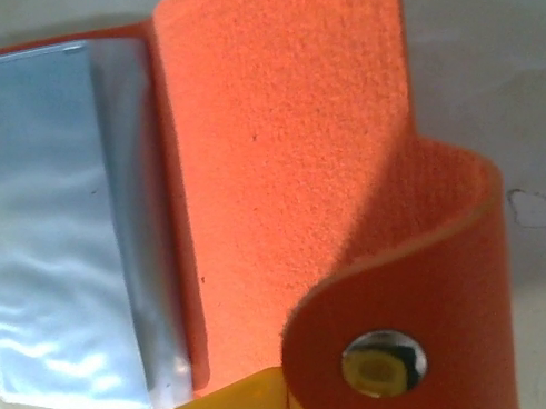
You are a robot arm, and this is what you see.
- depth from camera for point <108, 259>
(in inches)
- about 4.3 in
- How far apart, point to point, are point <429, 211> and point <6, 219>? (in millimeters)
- about 110 mm
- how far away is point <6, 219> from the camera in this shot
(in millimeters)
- about 121 mm
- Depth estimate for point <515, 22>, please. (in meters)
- about 0.082 m
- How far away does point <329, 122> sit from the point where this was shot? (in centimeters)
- about 8.8 cm
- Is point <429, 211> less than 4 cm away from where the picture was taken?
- nope
